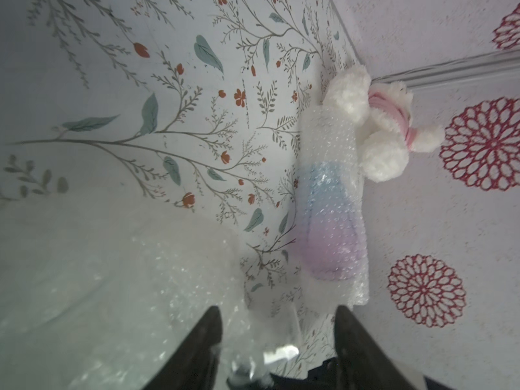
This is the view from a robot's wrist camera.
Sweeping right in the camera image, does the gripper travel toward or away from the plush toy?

toward

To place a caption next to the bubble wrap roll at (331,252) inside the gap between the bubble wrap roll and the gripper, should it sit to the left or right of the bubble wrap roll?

left

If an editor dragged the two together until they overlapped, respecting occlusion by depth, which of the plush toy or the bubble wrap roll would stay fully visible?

the bubble wrap roll

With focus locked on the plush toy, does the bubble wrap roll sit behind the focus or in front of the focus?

in front of the focus

